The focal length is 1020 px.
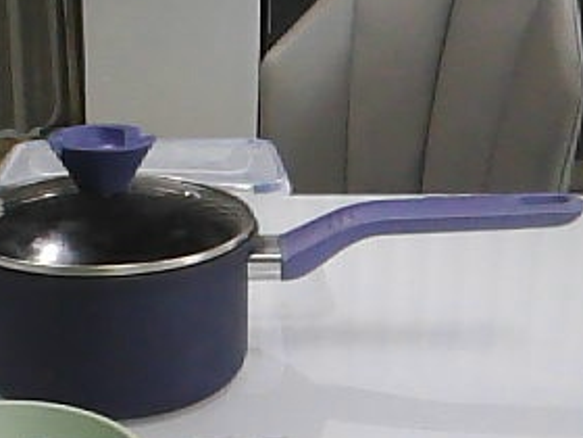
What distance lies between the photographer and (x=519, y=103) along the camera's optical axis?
150.0 centimetres

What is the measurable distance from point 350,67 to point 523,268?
34.43 inches

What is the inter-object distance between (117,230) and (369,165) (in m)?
1.081

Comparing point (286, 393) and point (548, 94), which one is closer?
point (286, 393)

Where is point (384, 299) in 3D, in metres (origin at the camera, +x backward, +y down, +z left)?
(-0.721, 0.055, -0.063)

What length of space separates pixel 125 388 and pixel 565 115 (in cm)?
102.2

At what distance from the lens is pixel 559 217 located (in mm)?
590

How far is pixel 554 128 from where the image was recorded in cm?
143.0

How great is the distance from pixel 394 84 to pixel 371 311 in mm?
961

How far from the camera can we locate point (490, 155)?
1.546 meters

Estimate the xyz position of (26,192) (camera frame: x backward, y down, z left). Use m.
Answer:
(-0.610, -0.016, 0.161)

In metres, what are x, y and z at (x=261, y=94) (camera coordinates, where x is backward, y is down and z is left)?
(-1.597, -0.191, 0.047)

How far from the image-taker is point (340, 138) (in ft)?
5.367

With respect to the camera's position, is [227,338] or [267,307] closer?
[227,338]

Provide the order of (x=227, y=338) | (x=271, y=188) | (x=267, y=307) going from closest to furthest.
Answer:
(x=227, y=338) < (x=267, y=307) < (x=271, y=188)

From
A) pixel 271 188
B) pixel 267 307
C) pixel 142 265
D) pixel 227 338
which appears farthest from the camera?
pixel 271 188

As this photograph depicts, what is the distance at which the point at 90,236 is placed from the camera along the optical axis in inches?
23.26

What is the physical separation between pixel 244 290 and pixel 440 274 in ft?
0.750

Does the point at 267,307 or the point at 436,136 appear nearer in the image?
the point at 267,307

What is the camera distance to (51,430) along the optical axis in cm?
44.2

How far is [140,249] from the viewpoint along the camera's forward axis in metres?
0.579

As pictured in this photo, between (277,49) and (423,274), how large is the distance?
88.1 cm

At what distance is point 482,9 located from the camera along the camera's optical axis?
156.6 centimetres
